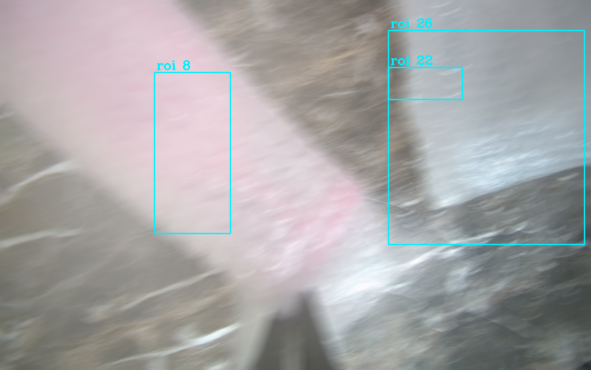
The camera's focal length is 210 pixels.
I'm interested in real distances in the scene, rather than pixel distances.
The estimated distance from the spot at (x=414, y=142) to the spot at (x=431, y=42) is 3 inches.
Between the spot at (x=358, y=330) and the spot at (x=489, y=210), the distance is 6 inches.
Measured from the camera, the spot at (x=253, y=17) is 7 inches away.
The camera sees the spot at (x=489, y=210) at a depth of 7 inches.
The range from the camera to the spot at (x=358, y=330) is 7 inches.
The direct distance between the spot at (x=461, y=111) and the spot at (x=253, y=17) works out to 7 inches.
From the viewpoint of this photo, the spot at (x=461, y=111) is 7 inches away.
